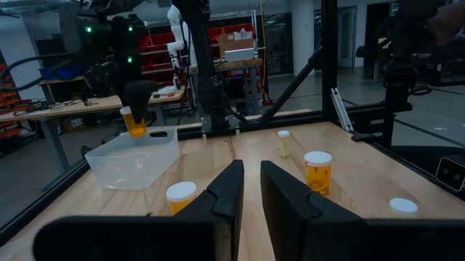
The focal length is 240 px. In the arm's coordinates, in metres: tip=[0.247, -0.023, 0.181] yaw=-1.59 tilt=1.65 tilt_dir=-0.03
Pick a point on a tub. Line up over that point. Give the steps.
Tub: at (134, 157)
Spot straight below the gripper: below the image
Offset right in the image ≈ -0.225 m
Offset up in the image ≈ 0.345 m
Image right, in the arm's axes = (cos(yaw), sin(yaw)) = (cos(-1.59), sin(-1.59)) = (-0.019, -1.000)
Image up, in the arm's axes = (-sin(yaw), cos(yaw)) = (1.000, -0.019)
Move = offset right × image right + offset up × image up = -0.225 × (-0.019, -1.000) + 0.345 × (1.000, -0.019) = (0.349, 0.218) m
Target = tip + move = (0.247, -0.023) + (0.349, 0.218) = (0.596, 0.195) m
Length of the move = √(0.349² + 0.218²) = 0.411 m
Lined up before moving (within 0.02 m)? 0.411 ≥ 0.02, so no
